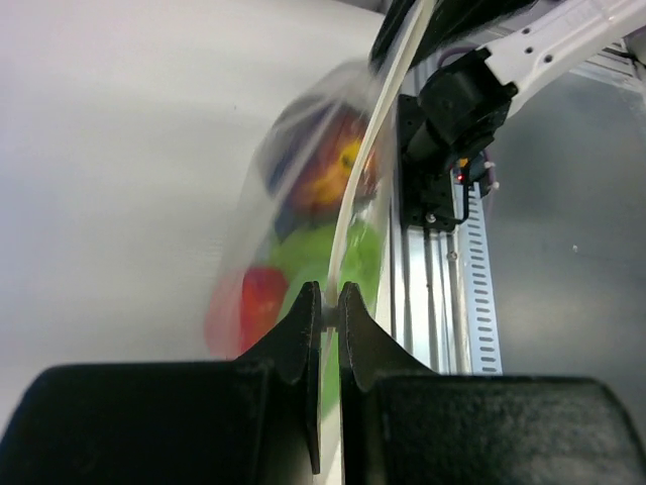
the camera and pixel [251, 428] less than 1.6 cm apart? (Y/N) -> N
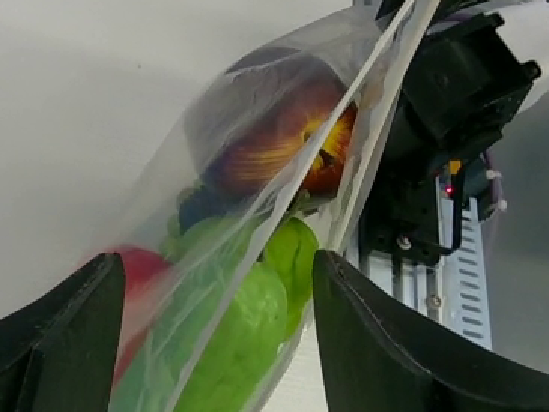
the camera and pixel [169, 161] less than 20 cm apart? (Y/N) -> N
